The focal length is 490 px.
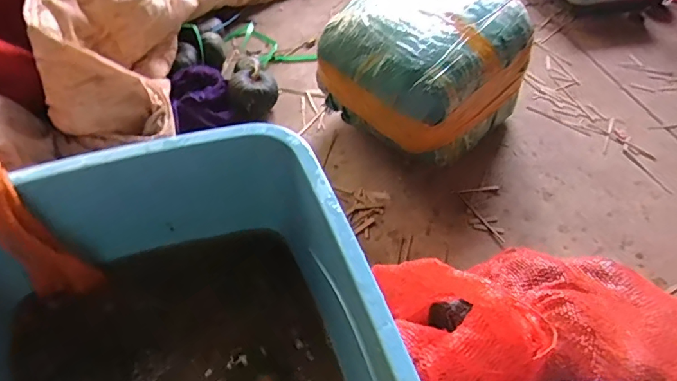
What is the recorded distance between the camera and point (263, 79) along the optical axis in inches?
41.50

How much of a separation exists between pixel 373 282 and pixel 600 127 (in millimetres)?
856

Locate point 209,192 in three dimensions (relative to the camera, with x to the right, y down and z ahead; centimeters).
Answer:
(-17.9, 0.3, 67.0)

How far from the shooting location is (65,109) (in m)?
0.741

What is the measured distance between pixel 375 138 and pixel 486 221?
0.273 meters

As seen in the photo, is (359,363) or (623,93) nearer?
(359,363)

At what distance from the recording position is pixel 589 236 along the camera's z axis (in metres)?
0.929

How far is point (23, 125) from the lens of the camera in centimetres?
75.7

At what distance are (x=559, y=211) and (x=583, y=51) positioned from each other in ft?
1.852

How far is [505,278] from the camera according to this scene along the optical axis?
713 millimetres

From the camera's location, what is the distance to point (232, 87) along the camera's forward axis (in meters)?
1.028

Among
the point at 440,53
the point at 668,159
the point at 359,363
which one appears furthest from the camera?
the point at 668,159

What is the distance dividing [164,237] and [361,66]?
1.466 feet

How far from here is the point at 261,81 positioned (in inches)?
41.00

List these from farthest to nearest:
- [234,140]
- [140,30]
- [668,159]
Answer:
[668,159]
[140,30]
[234,140]

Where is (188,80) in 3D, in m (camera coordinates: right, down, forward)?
(-0.318, -0.232, 1.018)

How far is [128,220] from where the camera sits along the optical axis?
0.653 metres

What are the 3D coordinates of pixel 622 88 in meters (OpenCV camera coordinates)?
(0.685, -0.247, 1.175)

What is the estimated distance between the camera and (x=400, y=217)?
93.5cm

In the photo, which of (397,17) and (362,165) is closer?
(397,17)

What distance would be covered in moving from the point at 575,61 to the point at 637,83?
0.150 metres

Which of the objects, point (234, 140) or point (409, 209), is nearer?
point (234, 140)

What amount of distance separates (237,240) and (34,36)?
43.2 cm
